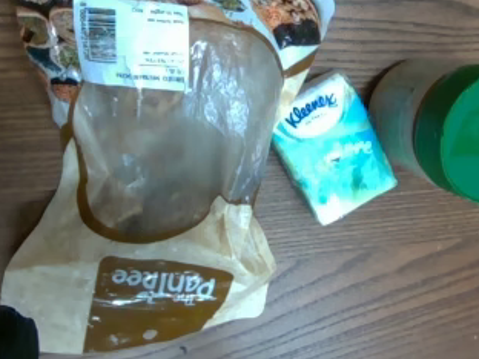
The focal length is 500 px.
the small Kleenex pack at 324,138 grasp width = 5.1 cm.
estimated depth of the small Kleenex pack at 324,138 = 27.5 cm.
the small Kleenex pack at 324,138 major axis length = 7.2 cm.
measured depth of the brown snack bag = 22.1 cm.
